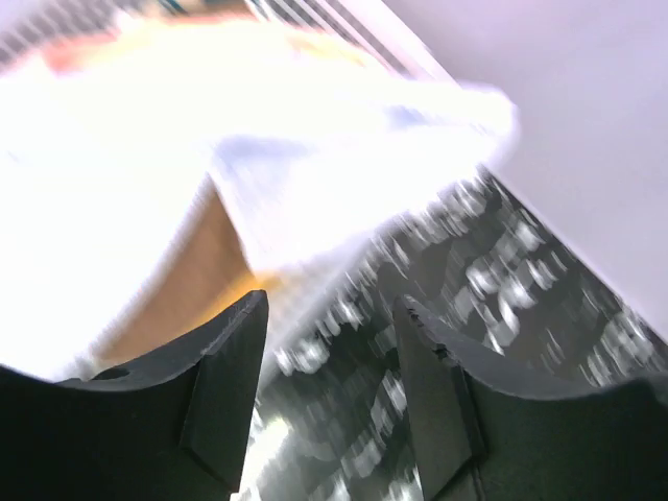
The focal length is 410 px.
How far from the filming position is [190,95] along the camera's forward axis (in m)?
0.25

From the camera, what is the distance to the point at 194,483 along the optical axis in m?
0.08

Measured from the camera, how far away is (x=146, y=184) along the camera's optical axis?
0.23 metres

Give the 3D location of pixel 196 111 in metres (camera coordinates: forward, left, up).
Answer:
(0.247, 0.085, 0.087)

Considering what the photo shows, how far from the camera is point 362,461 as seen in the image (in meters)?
0.35

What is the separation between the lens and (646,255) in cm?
37.7

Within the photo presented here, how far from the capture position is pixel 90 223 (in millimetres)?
231

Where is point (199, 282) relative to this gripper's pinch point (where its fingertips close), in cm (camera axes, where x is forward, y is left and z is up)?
(11.1, 8.5, 0.1)

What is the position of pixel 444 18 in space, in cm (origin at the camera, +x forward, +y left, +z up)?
(32.4, -8.7, 19.0)

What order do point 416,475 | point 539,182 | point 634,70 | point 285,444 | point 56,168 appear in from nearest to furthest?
1. point 56,168
2. point 634,70
3. point 285,444
4. point 416,475
5. point 539,182

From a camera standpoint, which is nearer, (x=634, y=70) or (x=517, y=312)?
(x=634, y=70)

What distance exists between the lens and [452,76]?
36.5 centimetres

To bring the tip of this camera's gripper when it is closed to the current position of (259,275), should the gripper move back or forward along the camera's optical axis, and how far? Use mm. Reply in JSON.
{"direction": "forward", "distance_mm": 119}

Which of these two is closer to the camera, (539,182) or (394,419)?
(394,419)

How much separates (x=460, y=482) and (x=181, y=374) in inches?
2.23

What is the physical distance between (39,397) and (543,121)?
382 millimetres

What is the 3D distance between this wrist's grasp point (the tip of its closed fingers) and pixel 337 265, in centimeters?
12.4

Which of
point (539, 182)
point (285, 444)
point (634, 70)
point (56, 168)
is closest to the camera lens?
point (56, 168)

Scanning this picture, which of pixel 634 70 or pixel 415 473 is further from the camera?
pixel 415 473

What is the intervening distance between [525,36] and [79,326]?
35.6 centimetres

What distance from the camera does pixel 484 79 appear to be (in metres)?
0.34

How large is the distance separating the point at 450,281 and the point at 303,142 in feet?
0.71

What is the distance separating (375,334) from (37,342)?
25.4 cm

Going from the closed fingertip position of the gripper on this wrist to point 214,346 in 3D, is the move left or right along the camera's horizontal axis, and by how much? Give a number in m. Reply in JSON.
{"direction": "left", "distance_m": 0.026}

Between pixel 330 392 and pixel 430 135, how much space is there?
22.9cm

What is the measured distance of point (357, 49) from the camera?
0.32 m

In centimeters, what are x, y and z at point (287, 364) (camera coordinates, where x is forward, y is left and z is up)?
(35.2, 4.2, -9.6)
